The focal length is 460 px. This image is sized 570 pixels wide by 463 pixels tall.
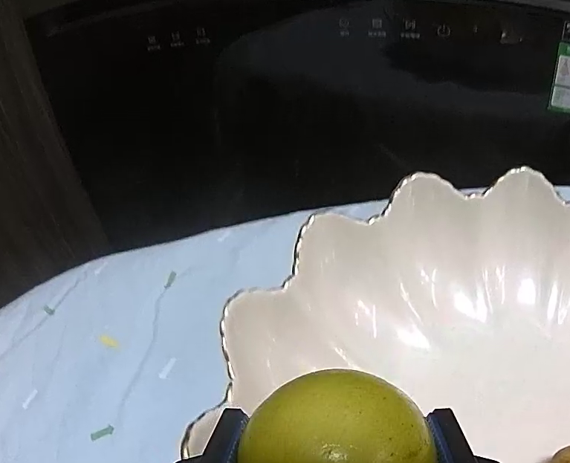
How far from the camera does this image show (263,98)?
0.431 m

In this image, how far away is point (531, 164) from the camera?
38.5 centimetres

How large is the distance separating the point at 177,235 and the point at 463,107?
1.272 feet

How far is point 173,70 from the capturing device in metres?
0.433

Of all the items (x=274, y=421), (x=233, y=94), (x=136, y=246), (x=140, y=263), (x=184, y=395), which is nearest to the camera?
(x=274, y=421)

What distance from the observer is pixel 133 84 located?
45.5cm

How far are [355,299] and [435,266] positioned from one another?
0.049 metres

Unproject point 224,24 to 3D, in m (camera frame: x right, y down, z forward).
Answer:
(-0.058, -0.190, 0.388)

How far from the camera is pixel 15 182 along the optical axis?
50.6 cm

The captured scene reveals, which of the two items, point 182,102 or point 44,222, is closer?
point 182,102

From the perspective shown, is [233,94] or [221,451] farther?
[233,94]

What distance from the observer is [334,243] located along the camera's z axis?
0.717ft

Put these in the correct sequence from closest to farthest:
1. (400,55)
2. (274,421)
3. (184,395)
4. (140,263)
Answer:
(274,421), (184,395), (140,263), (400,55)

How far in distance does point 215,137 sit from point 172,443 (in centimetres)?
33.6

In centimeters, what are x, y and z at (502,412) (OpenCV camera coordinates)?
(10.6, 8.6, 19.3)

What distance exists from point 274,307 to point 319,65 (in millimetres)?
270

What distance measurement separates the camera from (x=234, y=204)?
532 millimetres

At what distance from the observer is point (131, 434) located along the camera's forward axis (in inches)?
8.48

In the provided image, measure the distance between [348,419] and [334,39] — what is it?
35.3 centimetres

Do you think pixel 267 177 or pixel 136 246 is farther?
pixel 136 246

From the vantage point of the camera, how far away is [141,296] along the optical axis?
292 millimetres

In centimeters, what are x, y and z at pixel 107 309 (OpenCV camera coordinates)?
(-12.0, 4.8, 28.7)

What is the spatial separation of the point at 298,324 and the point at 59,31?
43.7cm
